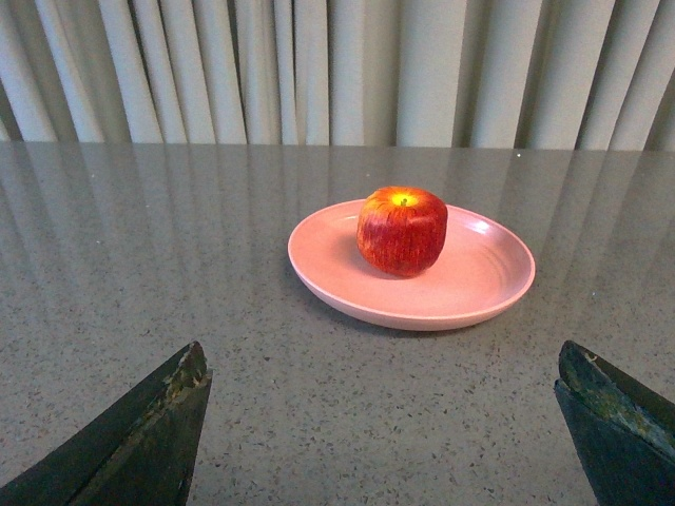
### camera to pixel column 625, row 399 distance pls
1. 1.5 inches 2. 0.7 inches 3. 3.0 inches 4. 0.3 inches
3

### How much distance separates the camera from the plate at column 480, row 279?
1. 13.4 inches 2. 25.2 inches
1

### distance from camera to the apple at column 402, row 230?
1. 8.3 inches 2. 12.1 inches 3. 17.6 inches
2

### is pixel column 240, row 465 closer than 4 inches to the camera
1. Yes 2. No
2

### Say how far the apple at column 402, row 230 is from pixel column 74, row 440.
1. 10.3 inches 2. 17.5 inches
1

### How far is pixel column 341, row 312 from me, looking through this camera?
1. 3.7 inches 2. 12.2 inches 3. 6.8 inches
2

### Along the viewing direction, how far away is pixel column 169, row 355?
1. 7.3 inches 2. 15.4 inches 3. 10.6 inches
3

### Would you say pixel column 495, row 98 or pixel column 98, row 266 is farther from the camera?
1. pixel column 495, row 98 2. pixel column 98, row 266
1

